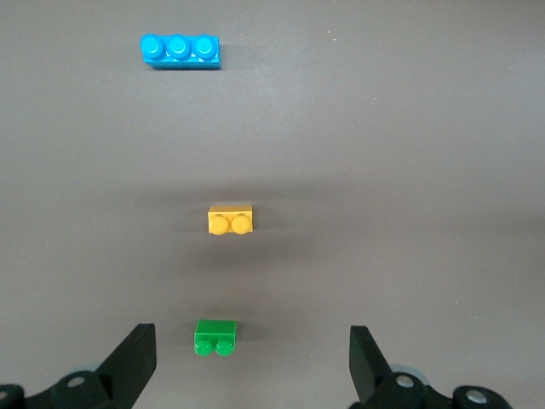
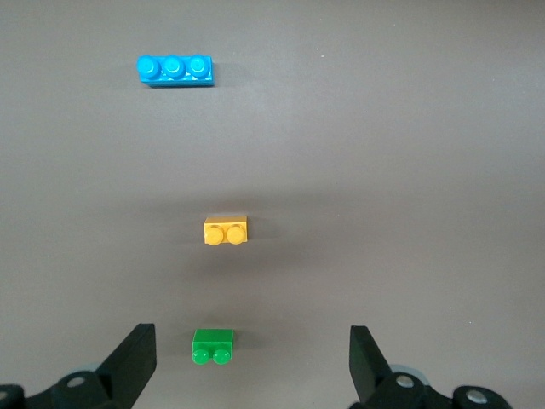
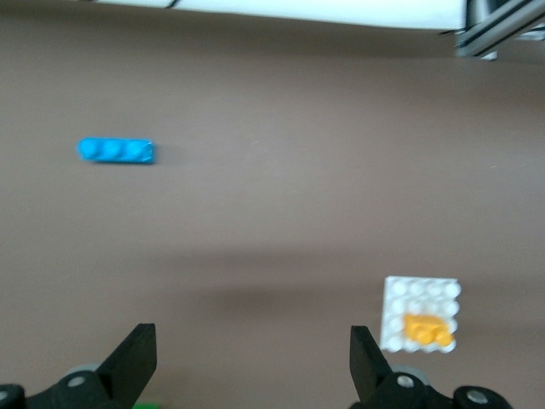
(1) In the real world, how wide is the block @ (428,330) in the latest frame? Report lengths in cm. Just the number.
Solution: 5.0
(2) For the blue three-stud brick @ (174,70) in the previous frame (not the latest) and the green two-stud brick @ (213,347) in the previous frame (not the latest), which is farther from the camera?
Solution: green two-stud brick
